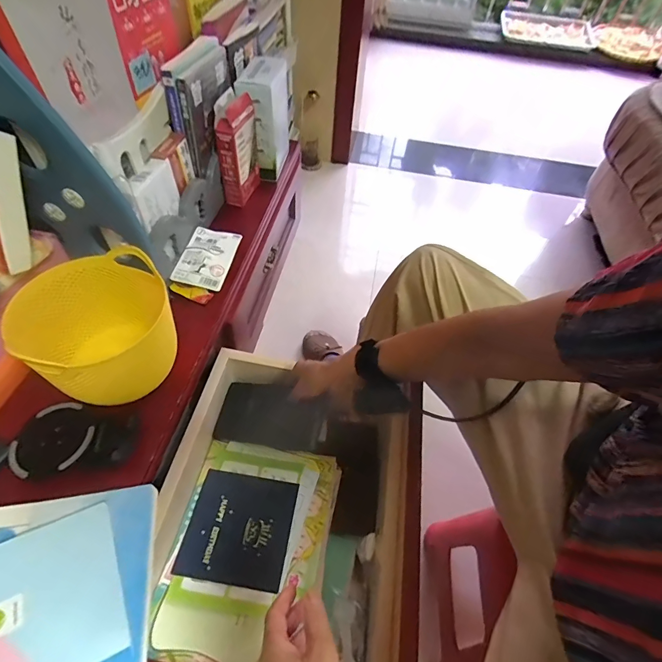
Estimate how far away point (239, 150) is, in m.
0.74
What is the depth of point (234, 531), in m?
0.58
